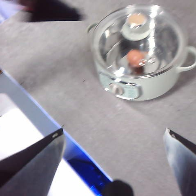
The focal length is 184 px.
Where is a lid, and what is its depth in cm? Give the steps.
Pixel: (138, 39)
Edge pixels: (92, 41), (186, 41)
Size in pixels = 186 − 92 = 94 px
Real size ≈ 23.5 cm
Depth = focal length × real size ÷ size in pixels = 184 × 23.5 ÷ 94 = 46.0 cm
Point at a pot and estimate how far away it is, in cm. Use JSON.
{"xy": [141, 57], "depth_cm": 44.5}
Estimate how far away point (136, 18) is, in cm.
41.5
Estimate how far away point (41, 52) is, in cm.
66.5
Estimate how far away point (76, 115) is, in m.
0.540
